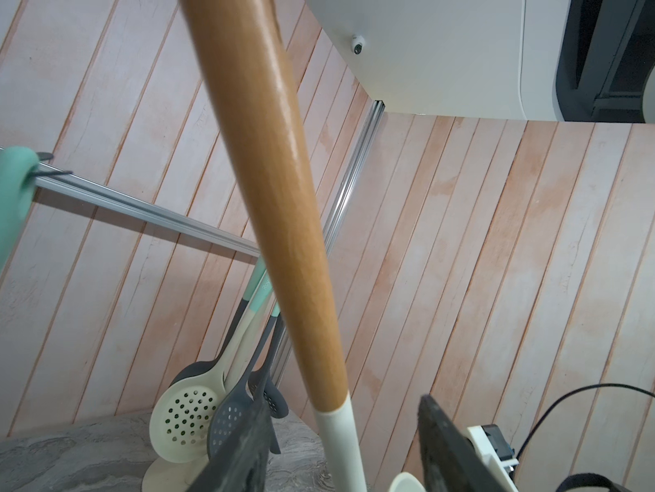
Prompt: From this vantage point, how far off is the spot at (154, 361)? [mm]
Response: Roughly 600 millimeters from the viewpoint.

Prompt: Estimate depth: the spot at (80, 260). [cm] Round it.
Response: Maybe 47 centimeters.

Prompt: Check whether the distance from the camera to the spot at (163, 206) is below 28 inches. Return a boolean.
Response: True

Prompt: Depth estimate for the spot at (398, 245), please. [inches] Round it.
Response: That's 31 inches.

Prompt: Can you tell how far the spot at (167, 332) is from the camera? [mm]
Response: Looks like 610 millimeters.

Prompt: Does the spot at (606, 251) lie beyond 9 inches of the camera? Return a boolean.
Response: True

